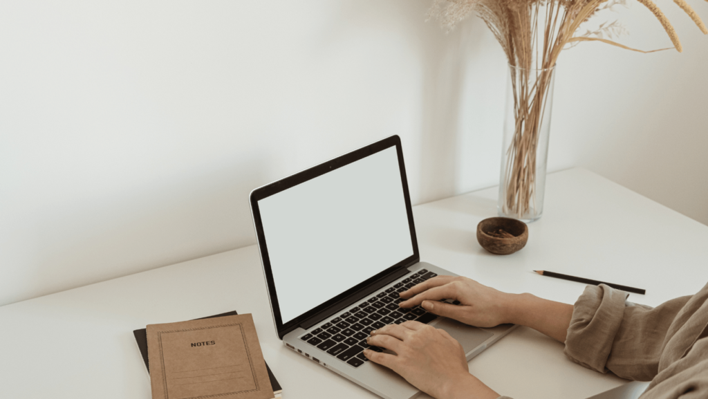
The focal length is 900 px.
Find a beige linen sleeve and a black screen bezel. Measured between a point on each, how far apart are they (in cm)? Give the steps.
Beige linen sleeve: at (618, 332), depth ≈ 122.9 cm
Black screen bezel: at (308, 176), depth ≈ 131.4 cm
Offset across the image ≈ 47.8 cm
Depth offset = 131.4 - 122.9 = 8.5 cm
Straight-line distance = √(offset across the image² + depth offset²) = √(47.8² + 8.5²) = 48.5 cm
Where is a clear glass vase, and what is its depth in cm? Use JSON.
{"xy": [525, 143], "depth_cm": 157.4}
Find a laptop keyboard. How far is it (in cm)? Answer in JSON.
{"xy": [366, 321], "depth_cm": 129.3}
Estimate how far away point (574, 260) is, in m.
1.486
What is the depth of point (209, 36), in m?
1.380
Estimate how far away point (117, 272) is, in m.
1.432
